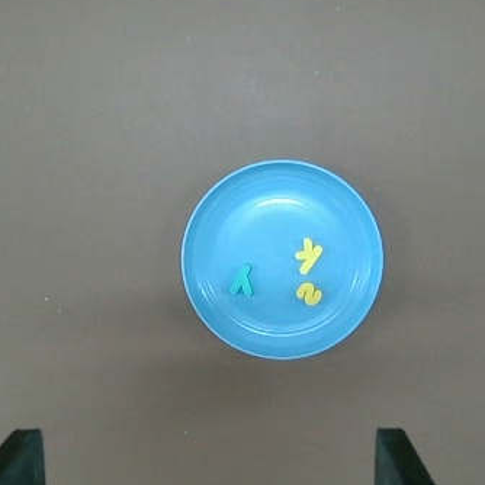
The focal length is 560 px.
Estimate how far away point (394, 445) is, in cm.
13.7
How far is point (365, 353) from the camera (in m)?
0.582
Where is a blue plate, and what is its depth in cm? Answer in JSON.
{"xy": [282, 254], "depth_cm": 56.8}
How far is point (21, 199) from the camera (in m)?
0.573
